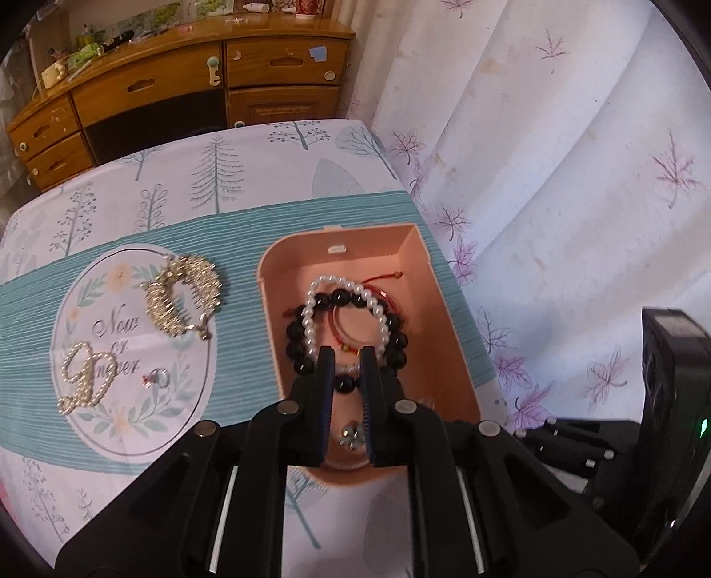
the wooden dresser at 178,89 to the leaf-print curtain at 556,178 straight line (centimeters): 85.5
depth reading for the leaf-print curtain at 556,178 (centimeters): 21.9
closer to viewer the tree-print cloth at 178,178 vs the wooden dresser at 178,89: tree-print cloth
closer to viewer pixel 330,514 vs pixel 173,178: pixel 330,514
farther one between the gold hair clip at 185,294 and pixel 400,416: gold hair clip at 185,294
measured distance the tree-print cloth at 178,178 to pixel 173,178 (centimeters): 0.8
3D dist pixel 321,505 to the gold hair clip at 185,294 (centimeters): 20.6
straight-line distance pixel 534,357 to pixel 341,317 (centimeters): 32.6
